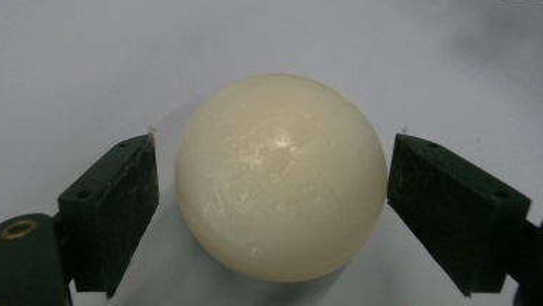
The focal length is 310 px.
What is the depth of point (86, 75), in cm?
14.3
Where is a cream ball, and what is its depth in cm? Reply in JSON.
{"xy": [280, 170], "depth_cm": 8.7}
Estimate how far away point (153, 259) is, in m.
0.109
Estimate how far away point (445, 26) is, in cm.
17.0
